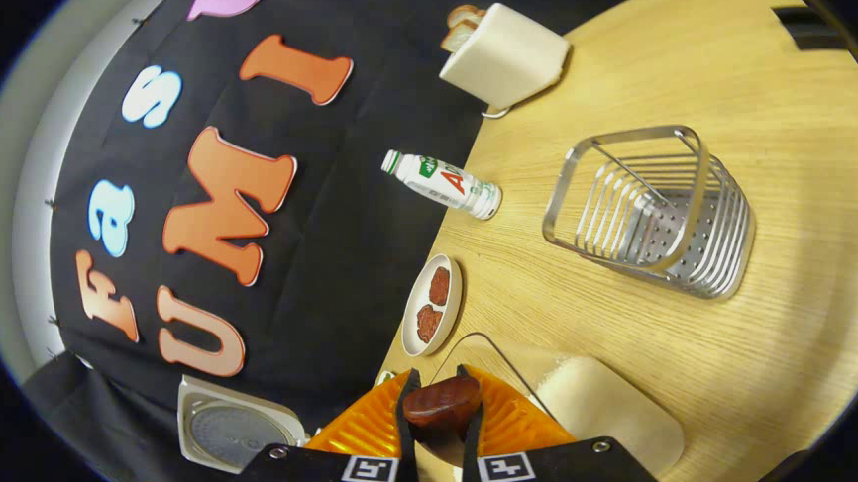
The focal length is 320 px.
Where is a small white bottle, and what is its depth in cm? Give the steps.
Position in the image: (442, 182)
Endpoints: (384, 158), (499, 207)
Apparent size = sqrt((499 - 384)^2 + (207 - 158)^2) = 125 px
Real size ≈ 18.3 cm
Distance = focal length * real size / apparent size = 320 * 18.3 / 125 = 46.8 cm
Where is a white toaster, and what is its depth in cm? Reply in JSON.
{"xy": [503, 55], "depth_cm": 37.0}
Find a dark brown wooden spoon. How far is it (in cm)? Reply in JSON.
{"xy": [442, 404], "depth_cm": 9.4}
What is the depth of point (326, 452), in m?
0.064
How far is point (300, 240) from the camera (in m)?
0.732
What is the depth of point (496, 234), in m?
0.457
